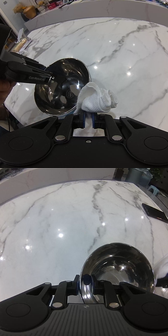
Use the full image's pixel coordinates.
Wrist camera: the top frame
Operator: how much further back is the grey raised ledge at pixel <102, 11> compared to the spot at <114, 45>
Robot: approximately 820 millimetres
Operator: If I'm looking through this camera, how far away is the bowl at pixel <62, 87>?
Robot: approximately 214 millimetres
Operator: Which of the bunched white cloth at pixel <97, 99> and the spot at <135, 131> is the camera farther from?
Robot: the bunched white cloth at pixel <97, 99>
